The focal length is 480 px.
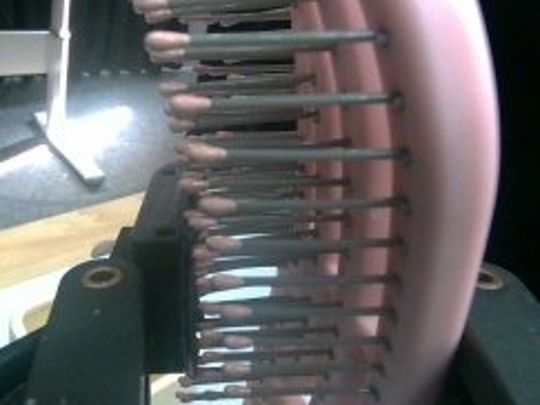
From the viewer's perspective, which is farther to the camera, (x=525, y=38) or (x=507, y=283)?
(x=525, y=38)

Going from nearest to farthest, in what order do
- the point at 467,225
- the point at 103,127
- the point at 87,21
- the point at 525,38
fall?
the point at 467,225, the point at 525,38, the point at 103,127, the point at 87,21

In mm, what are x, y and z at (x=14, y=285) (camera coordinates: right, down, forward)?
(-215, 71, 385)

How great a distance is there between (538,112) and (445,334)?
1.037 m

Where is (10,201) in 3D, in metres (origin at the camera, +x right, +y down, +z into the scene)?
(-0.796, -0.002, 1.392)

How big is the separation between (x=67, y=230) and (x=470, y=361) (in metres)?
0.486

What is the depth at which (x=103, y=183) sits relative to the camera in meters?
1.573

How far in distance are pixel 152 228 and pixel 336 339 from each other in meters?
0.035

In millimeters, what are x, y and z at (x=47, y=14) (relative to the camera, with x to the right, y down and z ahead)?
(-860, -728, 1748)

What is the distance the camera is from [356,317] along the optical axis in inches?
2.76

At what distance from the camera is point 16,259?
0.432 metres

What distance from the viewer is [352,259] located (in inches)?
2.67

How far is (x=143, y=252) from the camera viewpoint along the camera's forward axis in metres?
0.078

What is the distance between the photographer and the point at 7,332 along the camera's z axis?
347mm

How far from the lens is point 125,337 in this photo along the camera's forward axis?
0.198 ft

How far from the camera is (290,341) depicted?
7.5 centimetres

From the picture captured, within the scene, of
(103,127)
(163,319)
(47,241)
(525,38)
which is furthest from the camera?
(103,127)

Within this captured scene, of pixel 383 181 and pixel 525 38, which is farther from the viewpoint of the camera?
pixel 525 38

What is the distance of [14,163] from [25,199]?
0.688 feet

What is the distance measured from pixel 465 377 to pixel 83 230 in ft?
1.590

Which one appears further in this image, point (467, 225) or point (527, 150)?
point (527, 150)

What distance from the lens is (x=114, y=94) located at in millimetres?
2173
